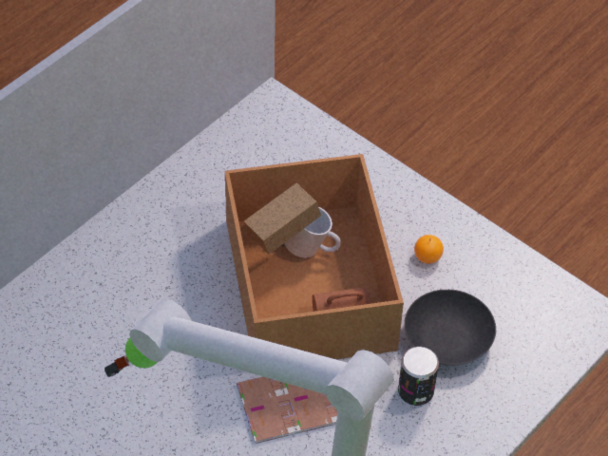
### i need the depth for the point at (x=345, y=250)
3.33 m

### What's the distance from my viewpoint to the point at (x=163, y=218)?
3.38 m

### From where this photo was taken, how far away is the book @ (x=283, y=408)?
3.07 m

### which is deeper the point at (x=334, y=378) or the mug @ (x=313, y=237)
the mug @ (x=313, y=237)

